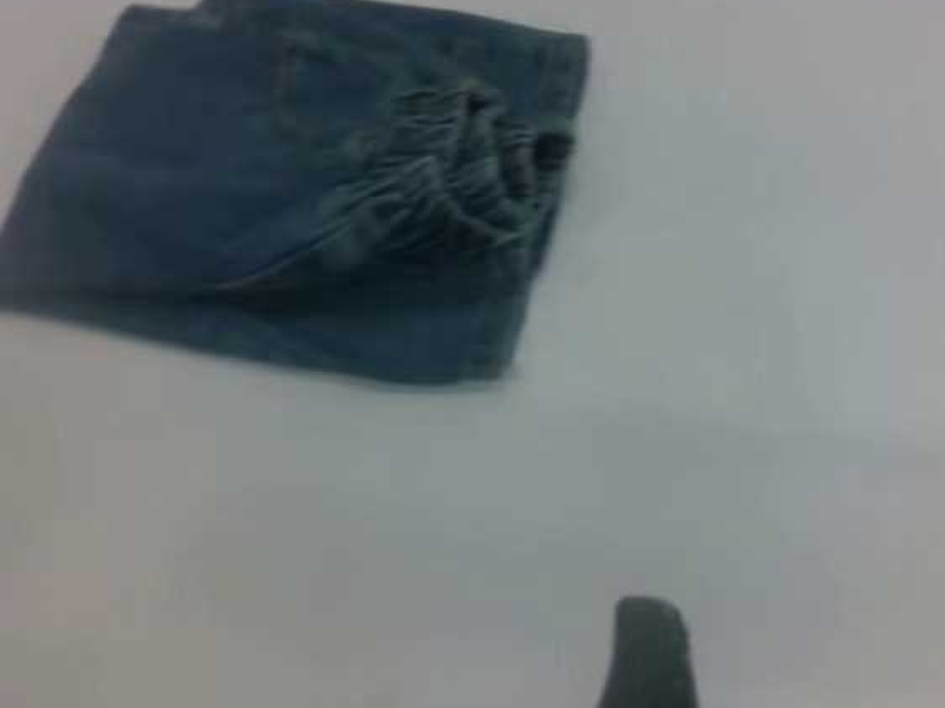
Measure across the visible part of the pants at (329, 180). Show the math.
True size ≈ 27.1 cm
Edge pixels: (49, 131), (555, 221)
Apparent size = sqrt((555 - 49)^2 + (221 - 131)^2) = 514 px
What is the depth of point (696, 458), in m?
0.465
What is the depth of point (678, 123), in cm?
58.5
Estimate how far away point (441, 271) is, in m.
0.498
